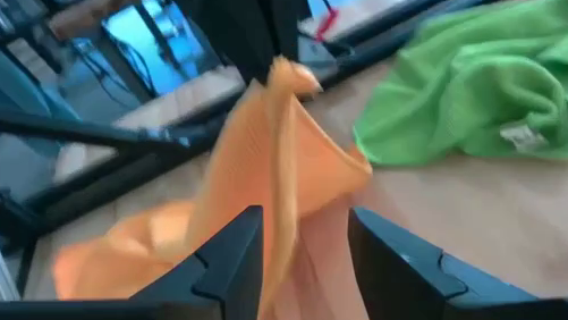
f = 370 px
- depth gap the point at 136,69 vs the point at 251,65 (millimetres): 1389
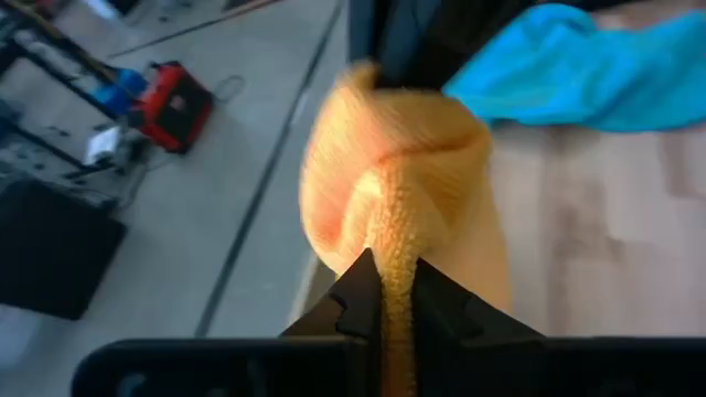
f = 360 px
- depth gap the point at 156,285 vs the point at 606,276 (millimetres): 1561
